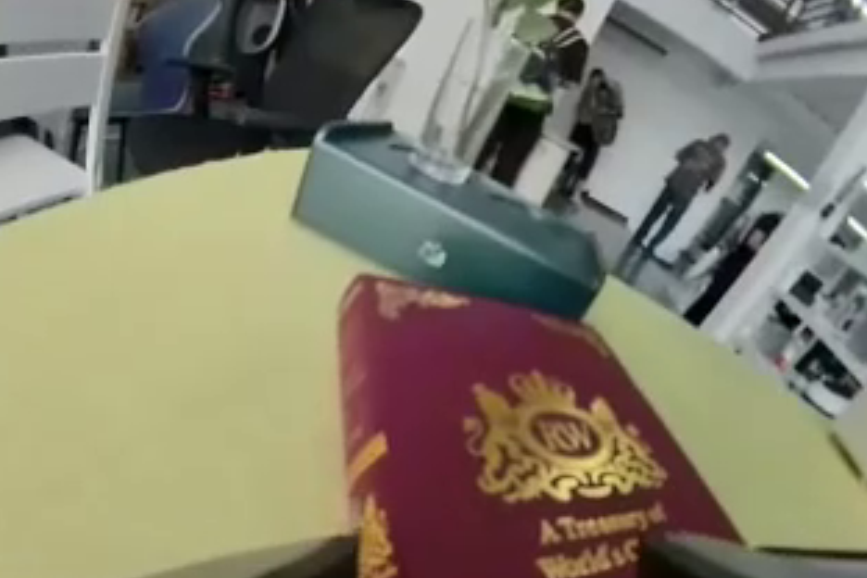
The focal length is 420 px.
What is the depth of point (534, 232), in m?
0.343
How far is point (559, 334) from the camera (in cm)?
26.7
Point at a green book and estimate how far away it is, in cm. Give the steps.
Pixel: (446, 220)
Edges: (310, 156), (587, 305)
Size in pixels = √((587 - 310)² + (305 - 156)²) = 315 px
Real size ≈ 24.0 cm
Distance from the camera = focal length × real size / size in pixels = 420 × 24.0 / 315 = 32.0 cm
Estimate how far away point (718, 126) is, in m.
4.868
